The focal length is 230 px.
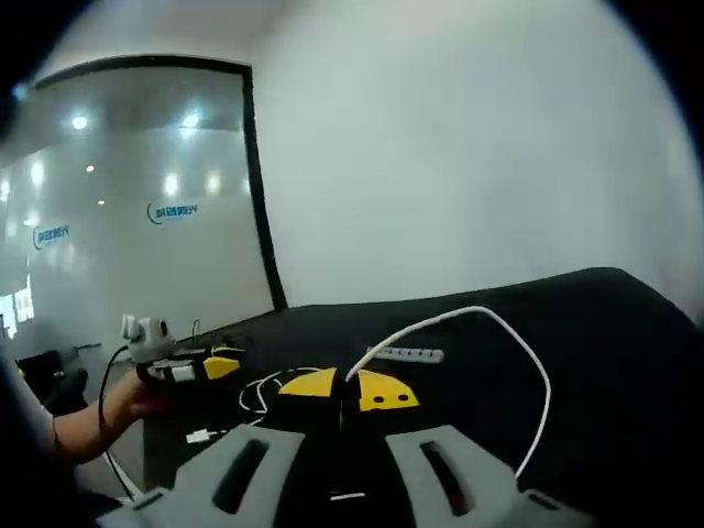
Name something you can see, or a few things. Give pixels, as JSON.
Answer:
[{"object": "white wire", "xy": [531, 353]}, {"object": "glass wall", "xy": [132, 198]}]

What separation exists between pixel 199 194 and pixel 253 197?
0.280m

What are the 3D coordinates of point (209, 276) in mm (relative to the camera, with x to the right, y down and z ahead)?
(-598, 60, 860)

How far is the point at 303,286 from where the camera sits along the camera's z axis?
96.5 centimetres

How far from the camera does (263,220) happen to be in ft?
3.467

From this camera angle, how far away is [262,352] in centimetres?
45.6

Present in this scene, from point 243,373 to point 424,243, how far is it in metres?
0.521

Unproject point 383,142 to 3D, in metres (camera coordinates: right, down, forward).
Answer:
(0.097, -0.350, 0.609)

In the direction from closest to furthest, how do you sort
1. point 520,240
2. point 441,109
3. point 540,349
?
point 540,349, point 520,240, point 441,109

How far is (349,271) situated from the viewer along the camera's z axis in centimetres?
78.4

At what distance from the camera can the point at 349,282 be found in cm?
79.2

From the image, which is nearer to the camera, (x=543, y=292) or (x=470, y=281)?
(x=543, y=292)

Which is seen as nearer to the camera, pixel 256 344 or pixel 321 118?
pixel 256 344

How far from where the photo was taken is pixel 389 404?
74 mm

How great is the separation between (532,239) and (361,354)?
0.447 m

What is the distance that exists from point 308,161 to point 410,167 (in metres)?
0.426

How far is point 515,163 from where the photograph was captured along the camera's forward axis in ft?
1.292

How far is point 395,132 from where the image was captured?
57.7 centimetres
